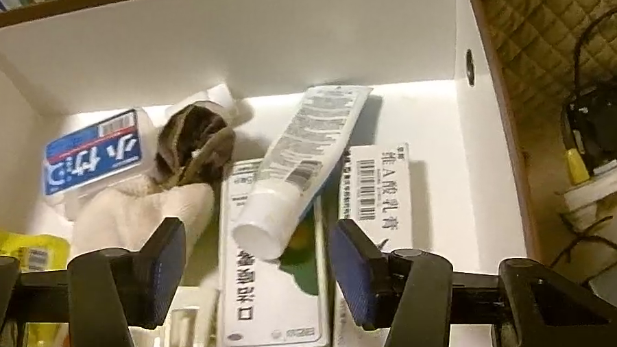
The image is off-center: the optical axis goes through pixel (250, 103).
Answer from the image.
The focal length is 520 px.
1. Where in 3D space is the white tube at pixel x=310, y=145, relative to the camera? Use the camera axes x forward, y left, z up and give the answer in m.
[0.295, -0.030, -0.022]
